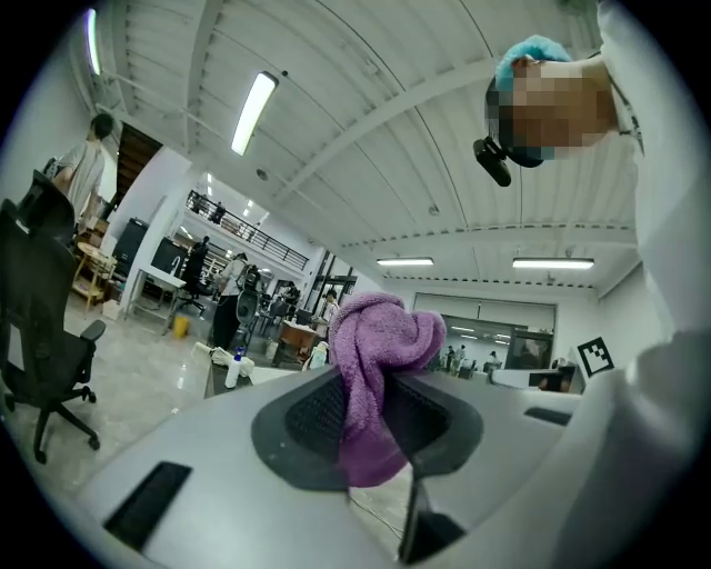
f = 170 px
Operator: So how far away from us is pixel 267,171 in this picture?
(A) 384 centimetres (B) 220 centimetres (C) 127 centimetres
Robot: (B) 220 centimetres
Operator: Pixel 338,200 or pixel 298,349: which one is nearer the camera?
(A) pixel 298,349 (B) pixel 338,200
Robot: (B) pixel 338,200
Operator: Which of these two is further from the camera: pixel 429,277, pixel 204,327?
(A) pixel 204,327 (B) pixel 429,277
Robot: (B) pixel 429,277
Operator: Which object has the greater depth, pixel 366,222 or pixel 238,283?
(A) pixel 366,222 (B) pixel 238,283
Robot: (A) pixel 366,222
